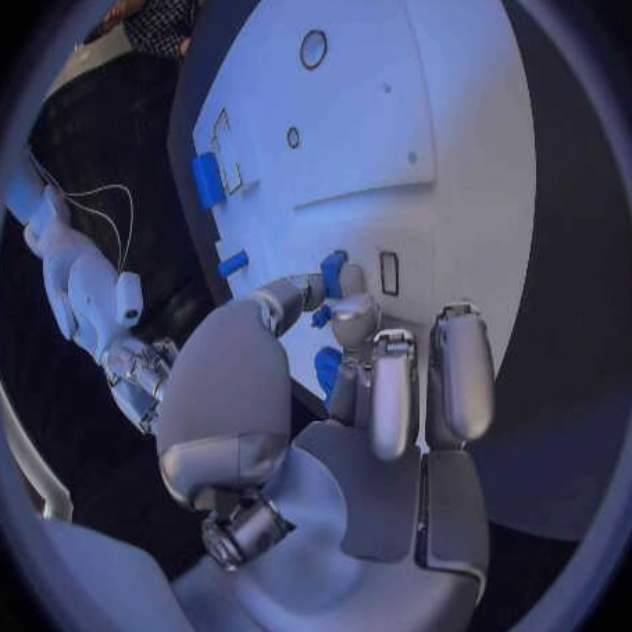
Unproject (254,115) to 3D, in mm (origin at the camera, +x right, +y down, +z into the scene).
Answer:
(-55, -140, 125)

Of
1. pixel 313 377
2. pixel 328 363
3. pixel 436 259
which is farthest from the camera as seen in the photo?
pixel 313 377

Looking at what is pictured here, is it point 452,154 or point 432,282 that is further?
point 432,282

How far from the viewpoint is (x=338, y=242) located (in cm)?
13.1

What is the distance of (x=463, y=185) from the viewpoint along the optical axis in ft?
0.220

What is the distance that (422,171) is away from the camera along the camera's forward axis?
0.241ft

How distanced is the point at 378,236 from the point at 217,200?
0.212m

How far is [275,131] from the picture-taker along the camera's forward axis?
0.119m

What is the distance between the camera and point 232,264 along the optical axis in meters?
0.217

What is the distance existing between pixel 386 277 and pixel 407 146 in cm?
6.4

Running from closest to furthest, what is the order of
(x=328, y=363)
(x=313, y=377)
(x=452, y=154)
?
1. (x=452, y=154)
2. (x=328, y=363)
3. (x=313, y=377)

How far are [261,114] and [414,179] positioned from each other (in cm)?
13.1

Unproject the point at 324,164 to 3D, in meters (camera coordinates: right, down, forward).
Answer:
(0.005, -0.078, 0.107)

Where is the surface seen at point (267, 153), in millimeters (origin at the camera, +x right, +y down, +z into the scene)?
(-43, -112, 138)

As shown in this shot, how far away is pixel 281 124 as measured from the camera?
113 mm

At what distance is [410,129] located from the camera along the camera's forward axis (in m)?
0.068

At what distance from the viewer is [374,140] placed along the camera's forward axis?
8.1 centimetres

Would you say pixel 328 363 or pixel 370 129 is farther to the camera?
pixel 328 363

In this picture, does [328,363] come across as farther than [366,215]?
Yes

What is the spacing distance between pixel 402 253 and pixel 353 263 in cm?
3.5

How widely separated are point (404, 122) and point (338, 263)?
7.8cm

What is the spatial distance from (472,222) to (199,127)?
0.345 metres

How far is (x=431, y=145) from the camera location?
67 millimetres
